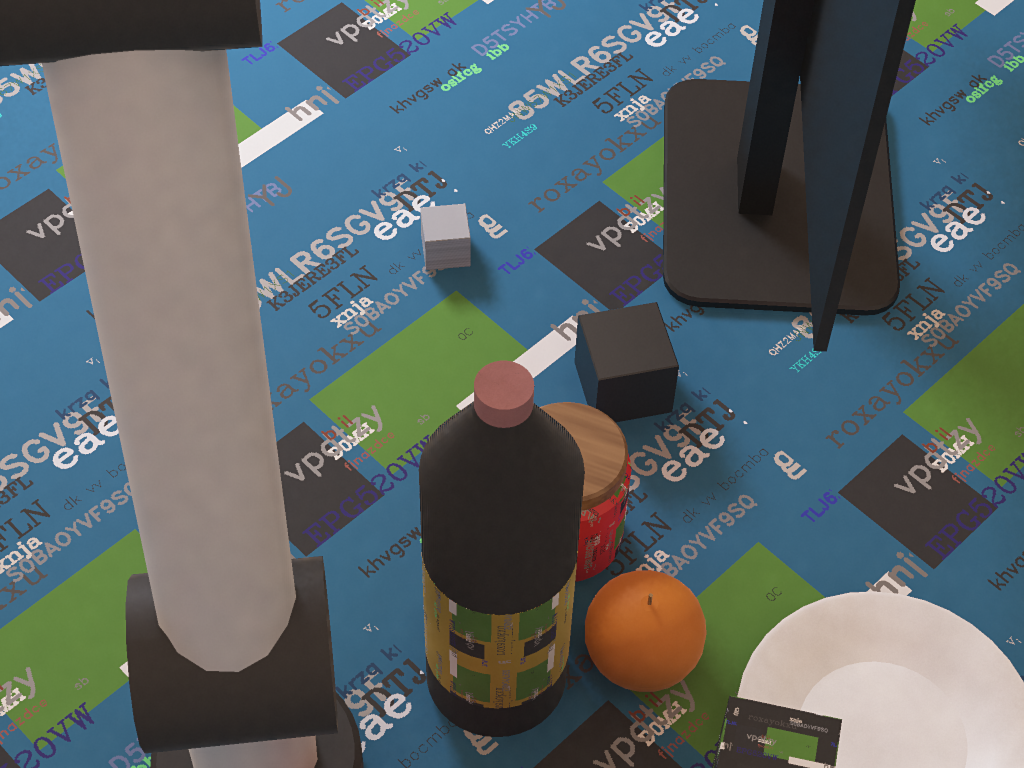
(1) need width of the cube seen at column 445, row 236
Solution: 0.1 feet
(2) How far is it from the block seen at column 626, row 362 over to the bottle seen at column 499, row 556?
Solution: 1.0 feet
